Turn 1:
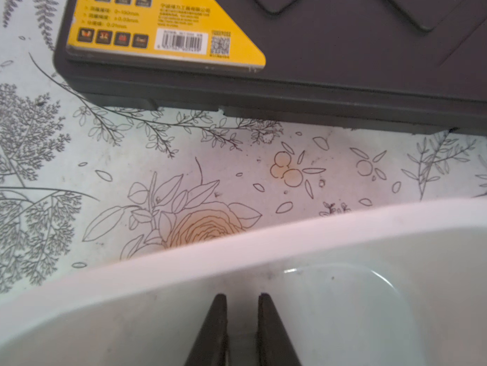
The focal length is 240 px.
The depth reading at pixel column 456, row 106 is 0.100 m.
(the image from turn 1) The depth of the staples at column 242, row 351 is 0.093 m.
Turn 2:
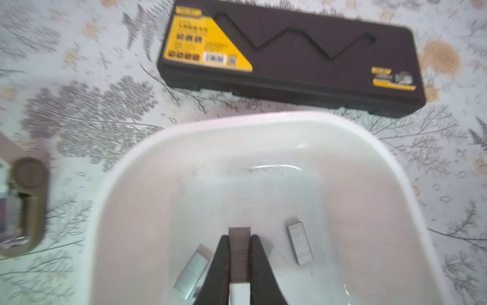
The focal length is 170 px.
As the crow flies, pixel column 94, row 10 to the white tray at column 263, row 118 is 0.242 m.
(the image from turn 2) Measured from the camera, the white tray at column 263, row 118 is 0.098 m away.
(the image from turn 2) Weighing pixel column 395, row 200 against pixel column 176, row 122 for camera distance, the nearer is pixel column 395, row 200.
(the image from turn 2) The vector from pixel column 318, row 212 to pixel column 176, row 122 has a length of 0.148 m.
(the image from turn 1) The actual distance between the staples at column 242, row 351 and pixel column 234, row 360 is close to 0.004 m.
